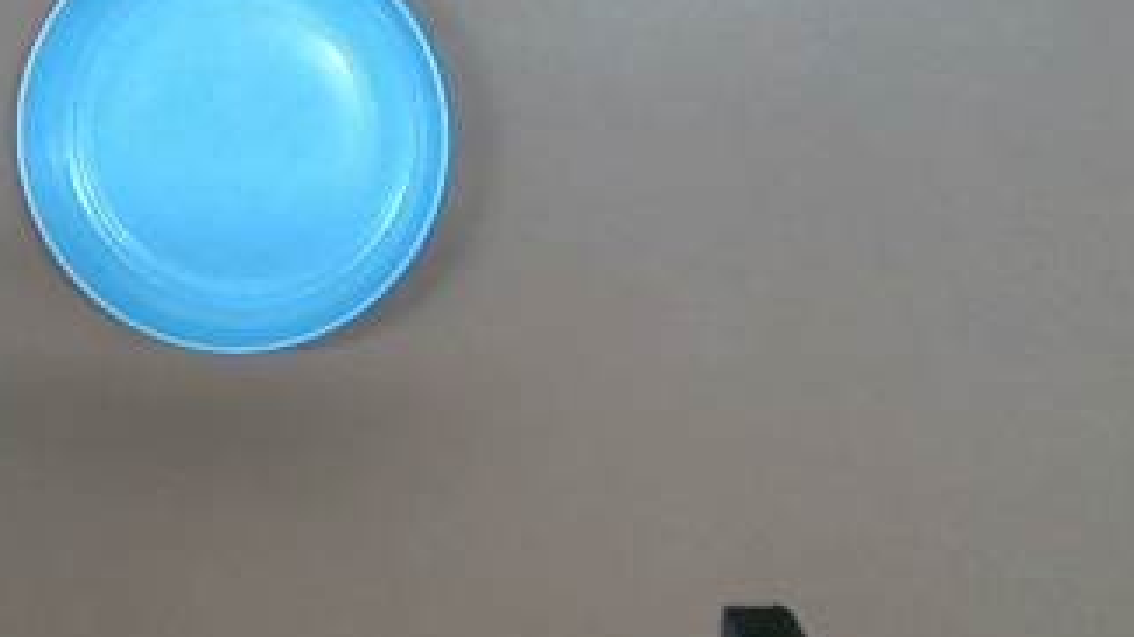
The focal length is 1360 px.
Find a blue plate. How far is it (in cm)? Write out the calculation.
Position in the image: (236, 103)
Edge pixels: (19, 134), (446, 134)
Size in pixels = 446 − 19 = 427 px
Physical size ≈ 19.5 cm
Depth = focal length × physical size / size in pixels = 1360 × 19.5 / 427 = 62.1 cm
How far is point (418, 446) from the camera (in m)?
0.64
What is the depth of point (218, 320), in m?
0.63
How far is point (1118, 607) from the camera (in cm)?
63.0
